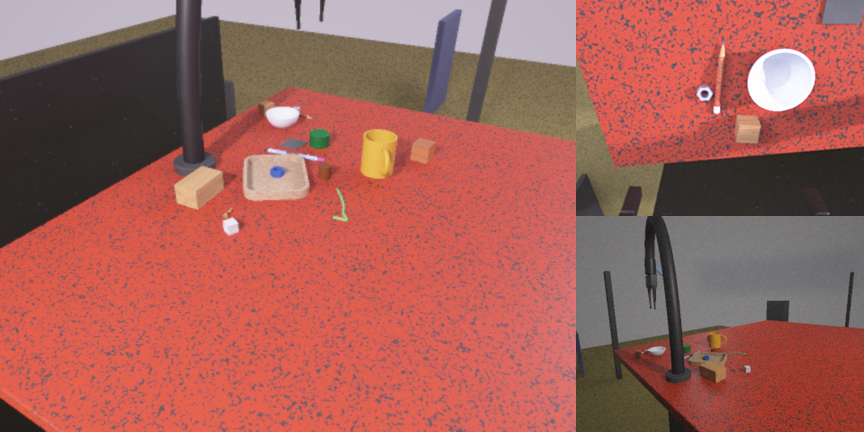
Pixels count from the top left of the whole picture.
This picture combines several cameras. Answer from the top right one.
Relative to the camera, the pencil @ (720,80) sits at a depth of 0.343 m.
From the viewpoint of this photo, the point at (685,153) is 0.408 m away.
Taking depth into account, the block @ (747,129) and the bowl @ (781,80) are 0.082 m apart.
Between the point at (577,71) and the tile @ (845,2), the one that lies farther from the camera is the point at (577,71).
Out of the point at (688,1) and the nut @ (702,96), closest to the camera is the point at (688,1).
